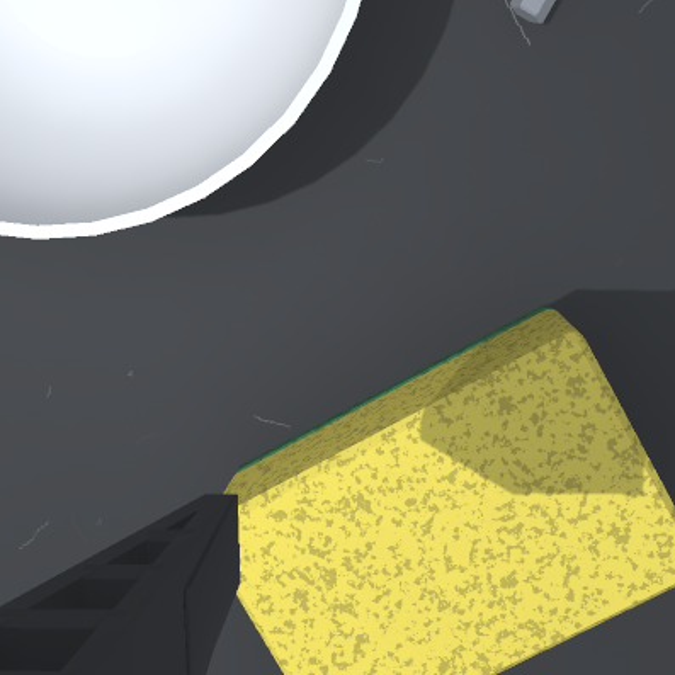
aim check on the spot at [432, 512], tolerance 5 cm
Answer: yes
how far do the fingers have to go forward to get to the bowl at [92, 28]
Answer: around 10.2 cm
Is the sponge less than 10 cm from the gripper's fingertips?
Answer: yes
For alignment with the bowl, is a rightward move of the end effector required?
Answer: no
Determine the vertical component, in the gripper camera image, of the bowl's offset from the gripper's pointing line.
Answer: 9.1 cm up
